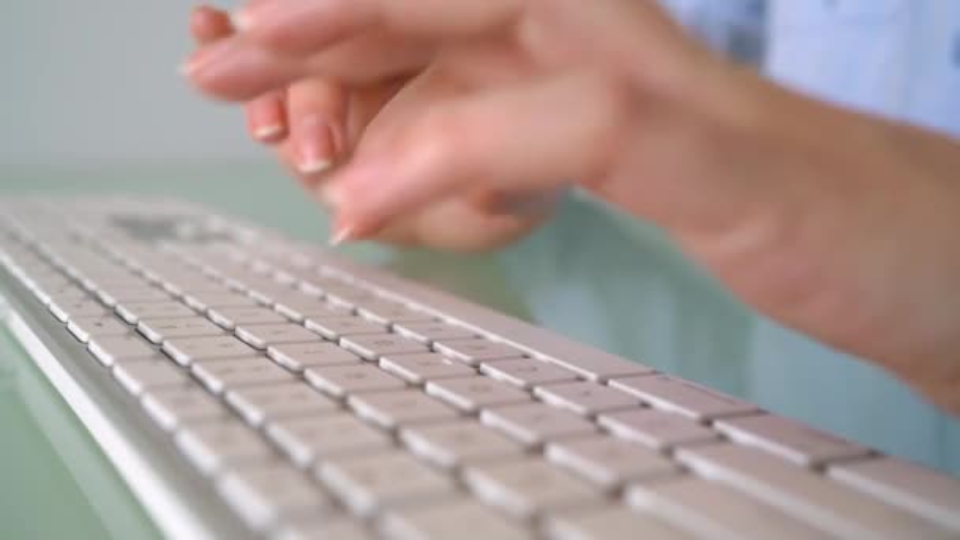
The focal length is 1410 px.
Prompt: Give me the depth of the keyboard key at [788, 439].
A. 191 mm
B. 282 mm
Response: A

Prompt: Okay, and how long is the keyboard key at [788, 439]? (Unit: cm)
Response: 2.1 cm

